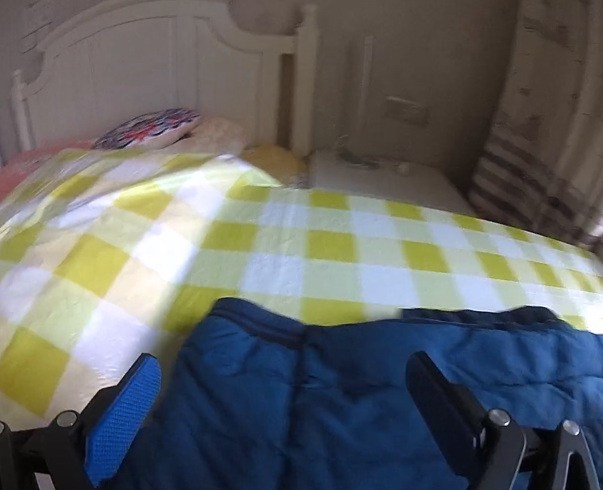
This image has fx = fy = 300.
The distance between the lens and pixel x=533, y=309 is 25.9 cm.
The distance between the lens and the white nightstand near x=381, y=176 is 91.3 cm.
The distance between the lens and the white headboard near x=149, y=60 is 84.5 cm.
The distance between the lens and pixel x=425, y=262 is 33.9 cm.
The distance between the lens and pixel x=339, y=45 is 85.3 cm.
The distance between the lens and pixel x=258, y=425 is 13.7 cm.
